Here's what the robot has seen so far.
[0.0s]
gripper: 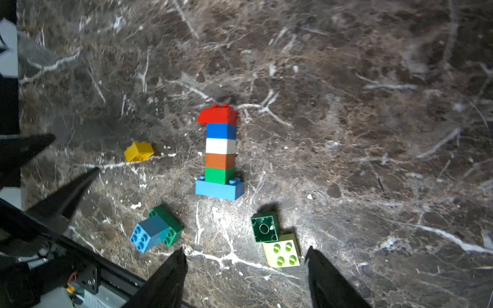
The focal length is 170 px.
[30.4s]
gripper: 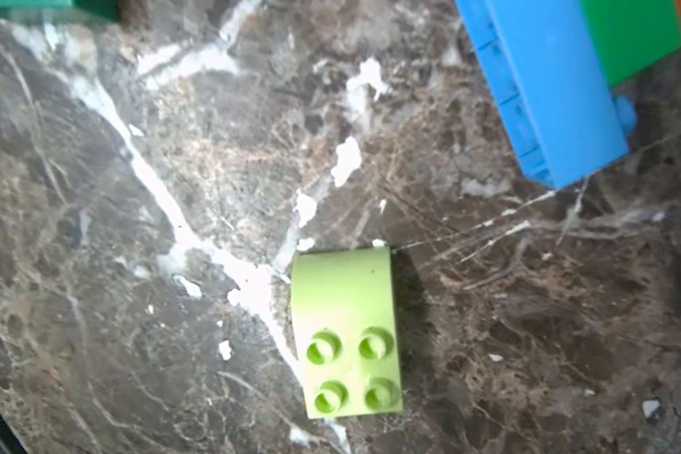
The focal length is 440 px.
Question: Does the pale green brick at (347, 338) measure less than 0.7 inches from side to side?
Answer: no

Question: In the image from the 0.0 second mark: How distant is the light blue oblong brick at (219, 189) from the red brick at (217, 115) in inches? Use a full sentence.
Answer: The 3D distance between the red brick at (217, 115) and the light blue oblong brick at (219, 189) comes to 3.7 inches.

